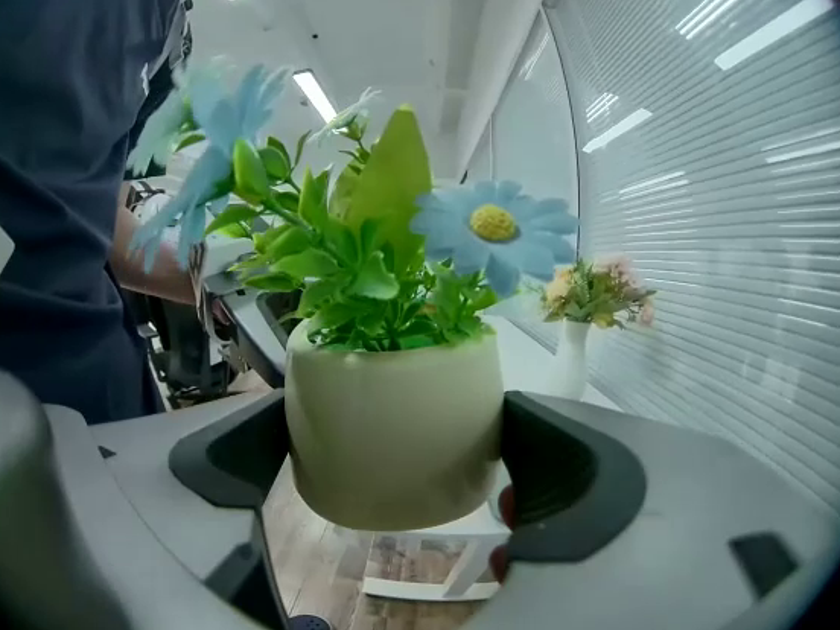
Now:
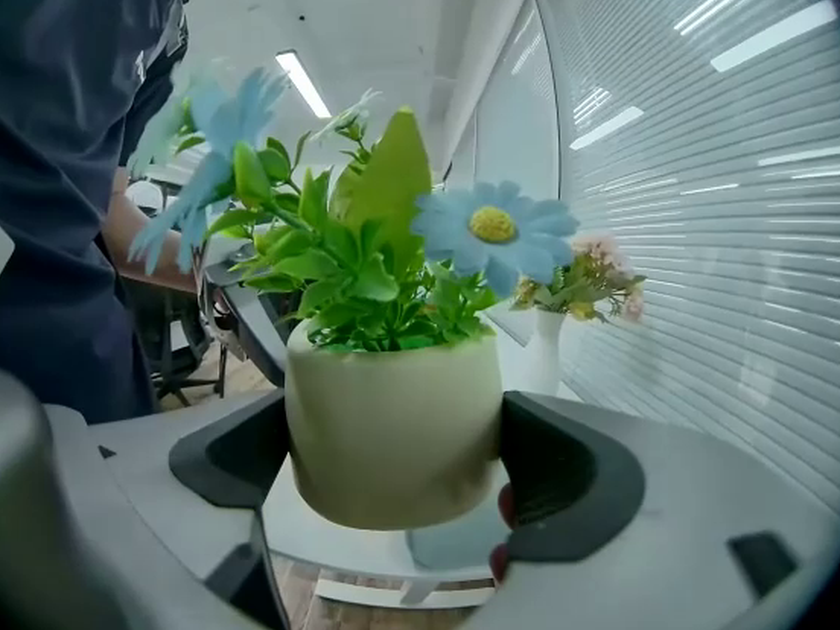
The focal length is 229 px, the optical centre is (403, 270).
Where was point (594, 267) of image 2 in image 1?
[613, 284]
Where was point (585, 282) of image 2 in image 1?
[606, 297]
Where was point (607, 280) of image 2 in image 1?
[624, 295]
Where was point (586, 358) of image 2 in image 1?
[609, 361]
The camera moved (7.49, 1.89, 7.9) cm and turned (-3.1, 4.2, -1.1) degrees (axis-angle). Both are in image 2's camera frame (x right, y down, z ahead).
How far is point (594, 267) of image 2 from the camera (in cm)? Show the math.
Match in image 1: (613, 284)
Lens distortion: too large to triangulate
Depth by eye ≈ 30.5 cm
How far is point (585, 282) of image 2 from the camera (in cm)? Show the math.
Match in image 1: (606, 297)
Lens distortion: too large to triangulate
Depth by eye ≈ 31.1 cm
